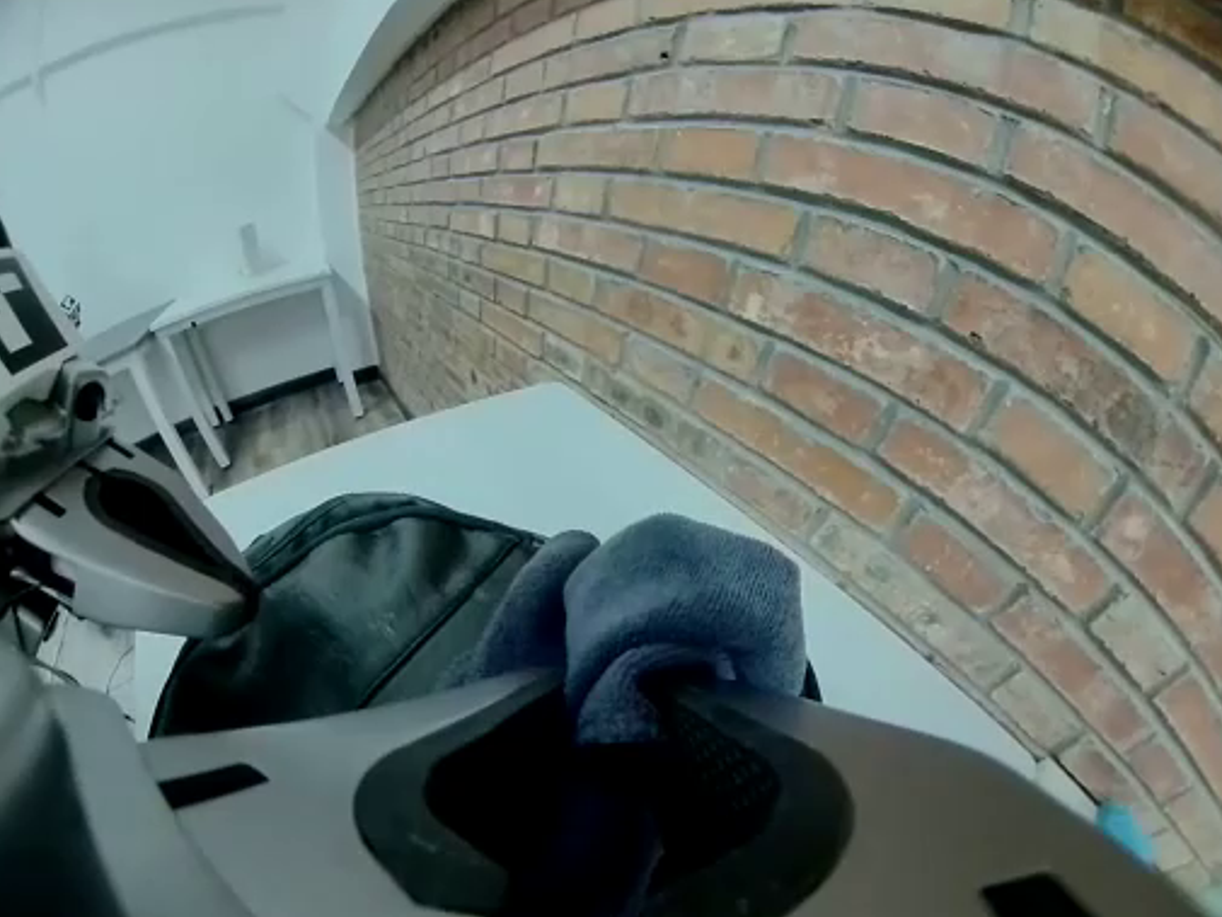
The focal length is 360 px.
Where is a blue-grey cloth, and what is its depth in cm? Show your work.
Pixel: (683, 596)
Edges: (614, 539), (632, 741)
Apparent span = sqrt((632 - 614)^2 + (741 - 539)^2) = 203 px
Real span ≈ 5.5 cm
Distance from the camera = focal length * real span / apparent span = 360 * 5.5 / 203 = 9.8 cm
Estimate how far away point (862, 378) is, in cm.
25.5
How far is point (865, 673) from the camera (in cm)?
26.5
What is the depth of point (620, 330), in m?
0.439
